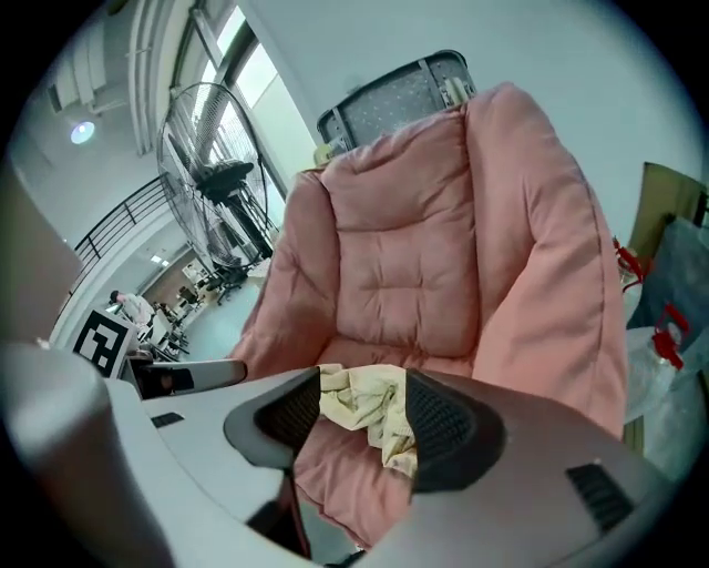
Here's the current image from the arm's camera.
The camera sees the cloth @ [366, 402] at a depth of 24cm.
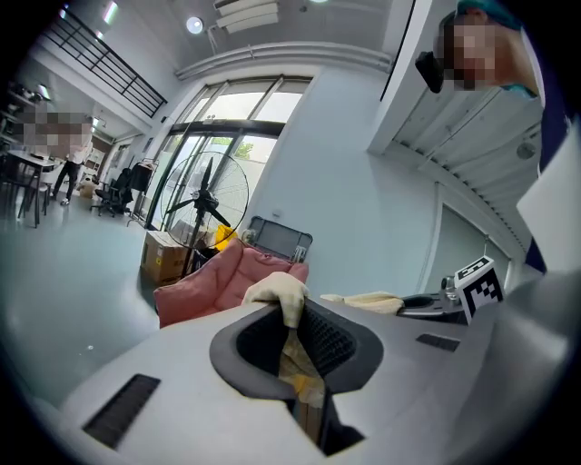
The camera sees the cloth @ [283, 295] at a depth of 9cm.
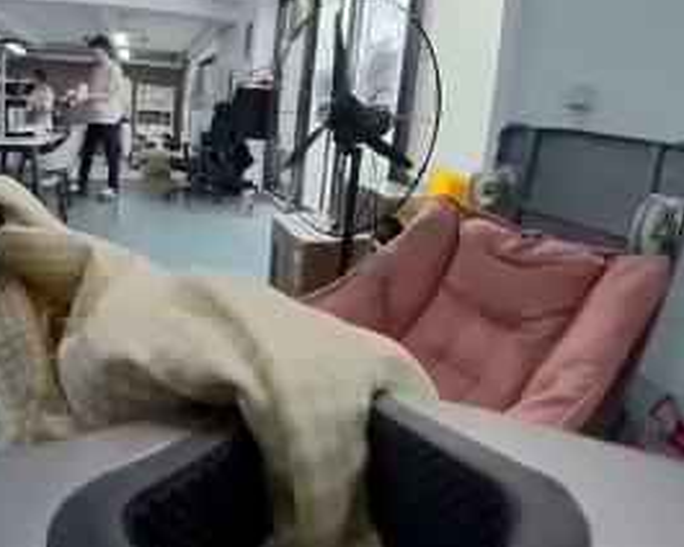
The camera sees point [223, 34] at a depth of 491cm.
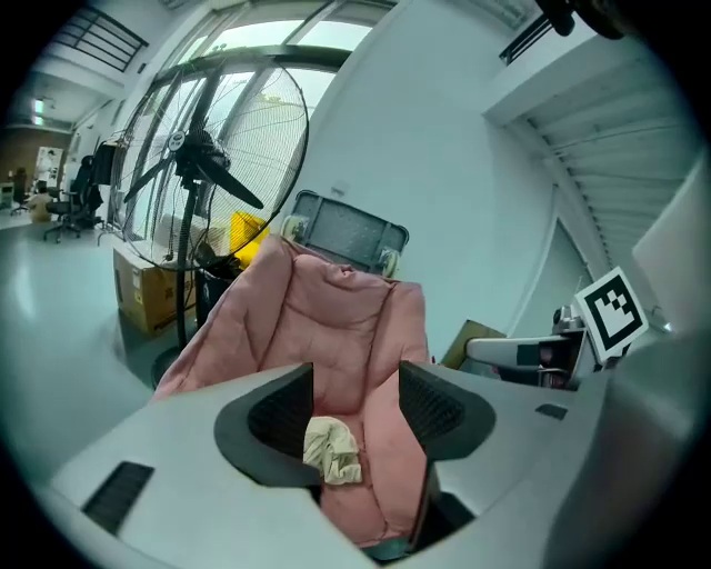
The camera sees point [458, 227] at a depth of 111cm.
